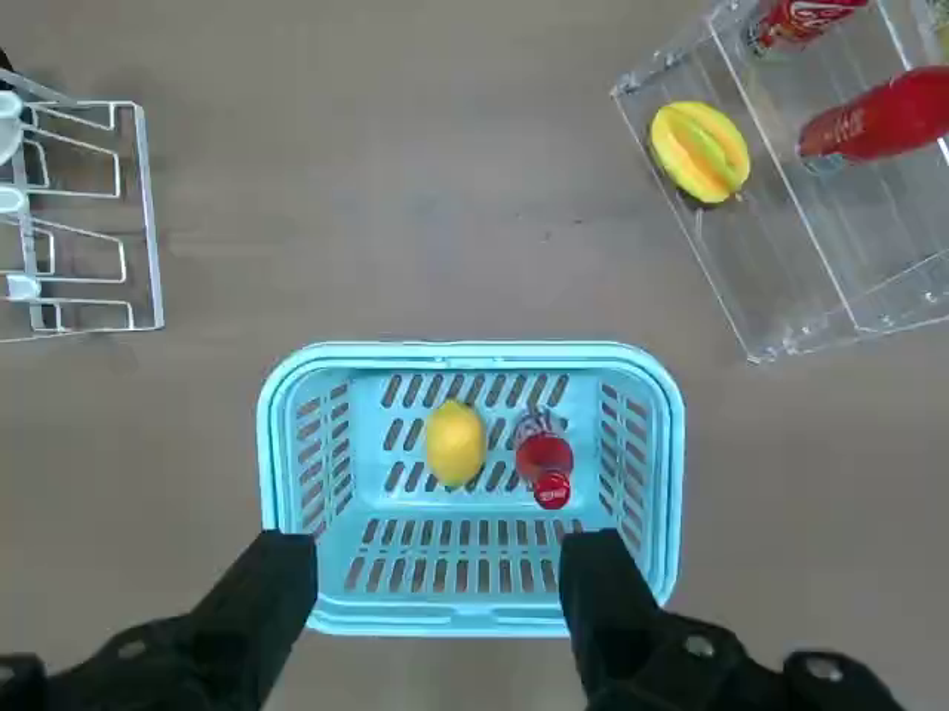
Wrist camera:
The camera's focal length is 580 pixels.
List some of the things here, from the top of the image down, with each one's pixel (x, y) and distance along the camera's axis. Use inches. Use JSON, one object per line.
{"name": "red bottle", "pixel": [906, 113], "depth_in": 14.6}
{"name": "white wire rack", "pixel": [79, 254], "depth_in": 23.4}
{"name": "white wire rack", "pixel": [804, 262], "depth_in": 22.9}
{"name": "light blue plastic basket", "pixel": [340, 424], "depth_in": 22.3}
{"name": "yellow lemon", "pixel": [455, 437], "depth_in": 21.8}
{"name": "red soda can", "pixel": [543, 458], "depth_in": 18.4}

